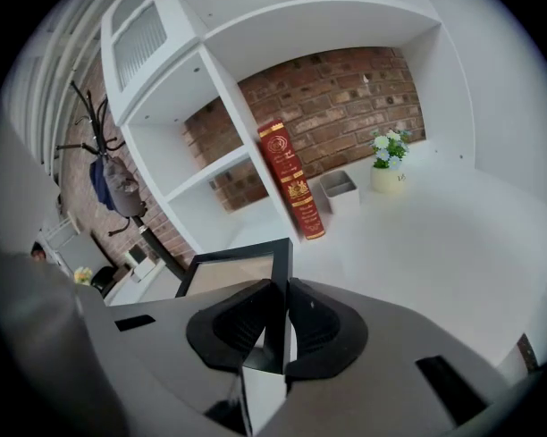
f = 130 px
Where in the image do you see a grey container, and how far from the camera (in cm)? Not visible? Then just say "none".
339,189, 36.9 cm
